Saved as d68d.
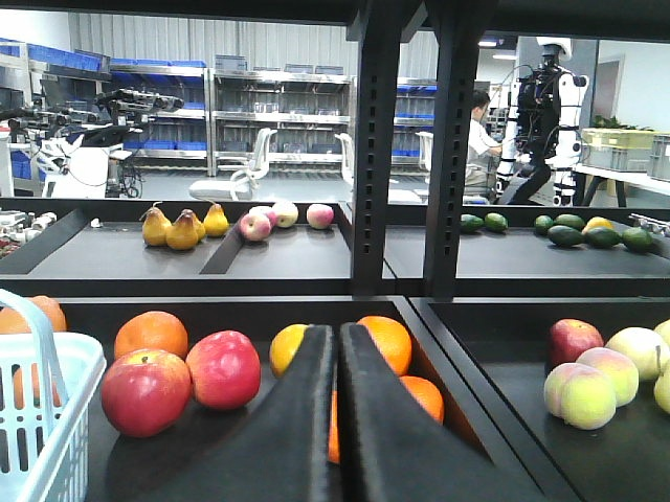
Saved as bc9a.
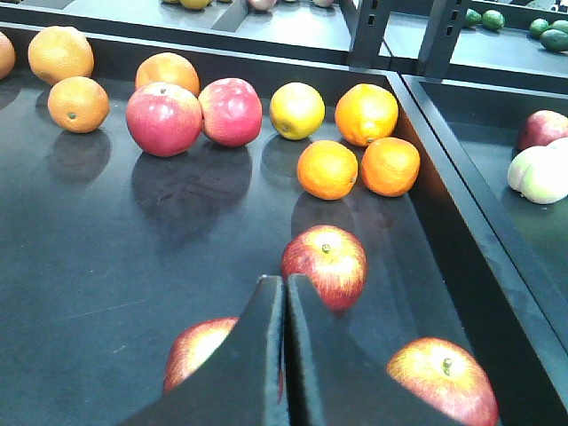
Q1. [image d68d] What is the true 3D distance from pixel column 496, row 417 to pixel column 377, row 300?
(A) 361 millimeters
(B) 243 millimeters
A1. A

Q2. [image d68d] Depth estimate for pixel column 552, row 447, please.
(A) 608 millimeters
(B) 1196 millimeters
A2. A

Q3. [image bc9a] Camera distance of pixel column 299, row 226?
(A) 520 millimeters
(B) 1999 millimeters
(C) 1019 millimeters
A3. A

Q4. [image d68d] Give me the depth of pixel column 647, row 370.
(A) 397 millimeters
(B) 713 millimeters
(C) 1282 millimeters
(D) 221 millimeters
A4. B

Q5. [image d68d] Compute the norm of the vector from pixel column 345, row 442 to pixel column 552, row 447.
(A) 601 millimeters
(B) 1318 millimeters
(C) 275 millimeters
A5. A

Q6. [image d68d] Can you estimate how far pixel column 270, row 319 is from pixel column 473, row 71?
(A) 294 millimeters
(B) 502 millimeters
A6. B

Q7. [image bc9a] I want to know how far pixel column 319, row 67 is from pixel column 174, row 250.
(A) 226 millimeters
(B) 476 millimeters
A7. B

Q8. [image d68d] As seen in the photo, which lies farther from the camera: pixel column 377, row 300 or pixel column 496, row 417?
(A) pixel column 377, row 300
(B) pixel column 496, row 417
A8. A

